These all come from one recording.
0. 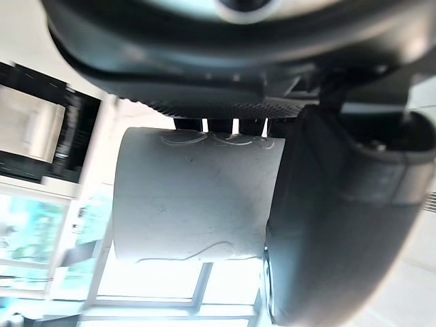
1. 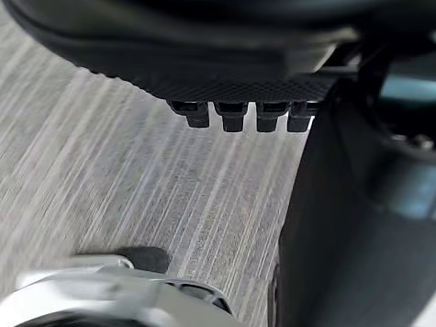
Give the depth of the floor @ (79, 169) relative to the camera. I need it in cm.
It's about 60.4 cm away.
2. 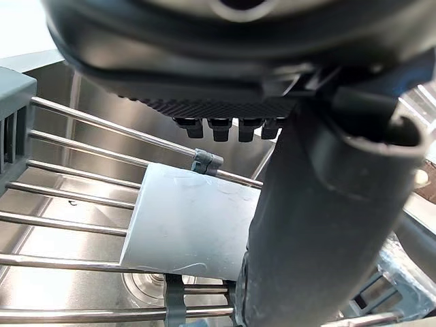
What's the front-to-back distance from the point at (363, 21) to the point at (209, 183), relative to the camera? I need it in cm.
About 13.2 cm further away.
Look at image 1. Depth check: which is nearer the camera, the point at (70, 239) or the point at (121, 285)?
The point at (121, 285), by the look of it.
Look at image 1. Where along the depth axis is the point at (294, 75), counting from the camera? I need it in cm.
It's about 6.2 cm away.
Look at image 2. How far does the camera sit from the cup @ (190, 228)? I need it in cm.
Somewhere near 15.3 cm.
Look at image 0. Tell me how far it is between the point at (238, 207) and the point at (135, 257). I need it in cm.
4.9 cm
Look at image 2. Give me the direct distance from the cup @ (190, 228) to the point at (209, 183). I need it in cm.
Roughly 3.9 cm.
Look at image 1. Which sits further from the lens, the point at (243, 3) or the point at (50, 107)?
It's the point at (50, 107).
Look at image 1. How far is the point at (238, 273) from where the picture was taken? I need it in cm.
About 64.5 cm from the camera.
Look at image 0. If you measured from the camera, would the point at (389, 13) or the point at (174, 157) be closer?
The point at (389, 13).
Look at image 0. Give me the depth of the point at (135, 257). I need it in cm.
8.7 cm.
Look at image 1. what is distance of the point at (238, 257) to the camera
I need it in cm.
Depth: 65.2 cm.
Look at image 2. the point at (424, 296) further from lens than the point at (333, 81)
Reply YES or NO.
YES
